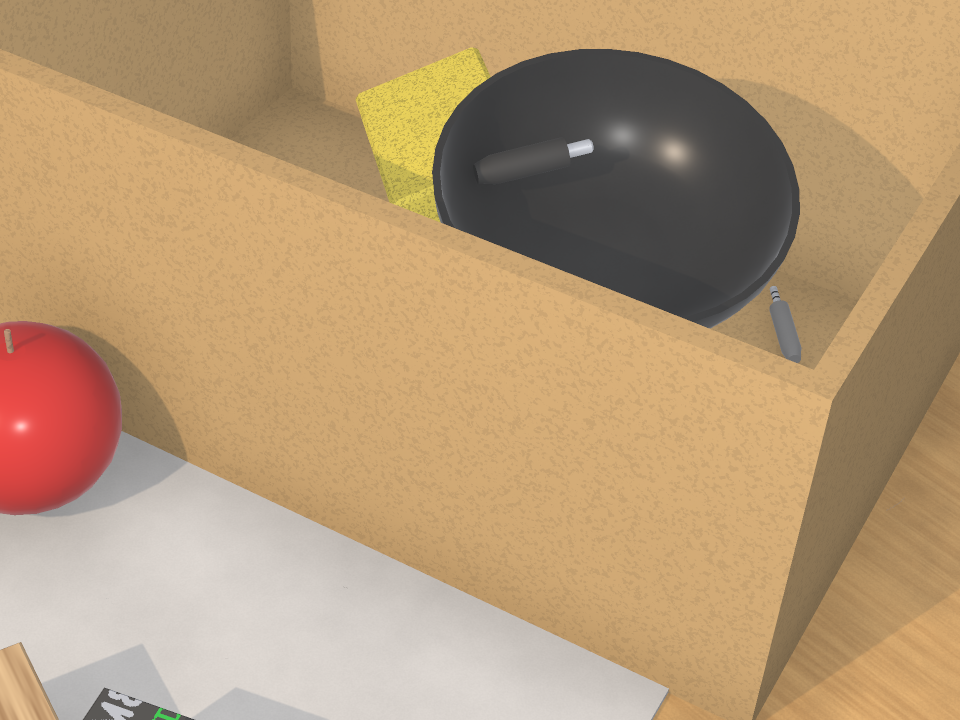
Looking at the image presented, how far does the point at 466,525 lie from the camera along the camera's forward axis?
68.0cm

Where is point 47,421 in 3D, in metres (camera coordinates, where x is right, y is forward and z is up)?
(-0.163, 0.680, -0.023)

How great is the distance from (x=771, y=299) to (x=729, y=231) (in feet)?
0.44

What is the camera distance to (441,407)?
0.65 meters

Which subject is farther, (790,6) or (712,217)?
(790,6)

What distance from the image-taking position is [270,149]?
2.988 ft

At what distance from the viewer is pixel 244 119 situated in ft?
3.02

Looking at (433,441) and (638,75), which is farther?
(638,75)

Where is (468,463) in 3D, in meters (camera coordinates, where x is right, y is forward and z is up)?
(-0.004, 0.658, -0.038)

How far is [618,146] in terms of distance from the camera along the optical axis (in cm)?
74.0

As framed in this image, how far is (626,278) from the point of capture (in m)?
0.71

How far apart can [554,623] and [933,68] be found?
0.28 meters

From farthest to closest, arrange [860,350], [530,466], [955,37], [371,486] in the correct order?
[955,37], [371,486], [530,466], [860,350]

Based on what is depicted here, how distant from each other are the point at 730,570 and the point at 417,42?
0.37 m

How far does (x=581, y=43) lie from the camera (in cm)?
83.9

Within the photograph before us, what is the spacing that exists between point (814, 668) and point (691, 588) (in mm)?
84

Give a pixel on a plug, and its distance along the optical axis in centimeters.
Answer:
(785, 327), 81.6 centimeters

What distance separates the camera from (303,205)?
62.1 centimetres
